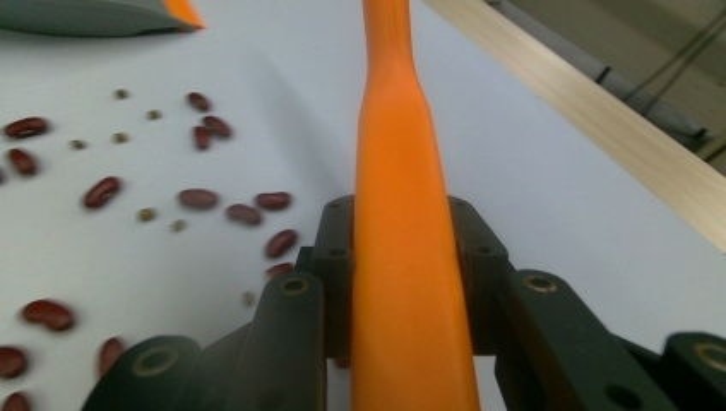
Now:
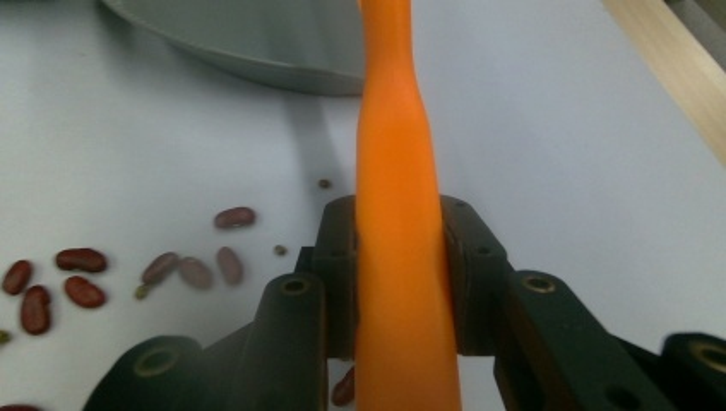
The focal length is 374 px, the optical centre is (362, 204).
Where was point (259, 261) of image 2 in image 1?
[56, 156]
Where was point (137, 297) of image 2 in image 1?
out of view
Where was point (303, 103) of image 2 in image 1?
[97, 44]
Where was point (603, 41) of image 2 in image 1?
out of view
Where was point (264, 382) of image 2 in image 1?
on the gripper
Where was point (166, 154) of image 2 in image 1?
out of view
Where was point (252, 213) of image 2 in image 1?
[45, 123]
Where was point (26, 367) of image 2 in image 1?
out of view
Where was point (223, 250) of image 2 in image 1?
[13, 153]
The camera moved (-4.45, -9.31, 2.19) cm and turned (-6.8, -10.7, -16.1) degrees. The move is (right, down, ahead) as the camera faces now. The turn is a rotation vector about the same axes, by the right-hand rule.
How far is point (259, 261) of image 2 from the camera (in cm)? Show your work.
Same point in image 1: (56, 156)
Lens distortion: small
Without the rotation = (56, 156) rotated by (6.8, 10.7, 16.1) degrees = (178, 51)
Shift in y = 51 - 261 = -210 px
Pixels from centre = 51 - 204 = -153 px
Depth = (focal length * move down - pixels from centre * move ahead) / shift = (374 * (-9.31) - (-153) * 2.19) / (-210) = (-3481.94 - (-335.07)) / (-210) = -3146.87 / (-210) = 15.0 cm
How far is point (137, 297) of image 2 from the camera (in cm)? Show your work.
Same point in image 1: out of view, so can't triangulate
Estimated depth ~ 13.6 cm
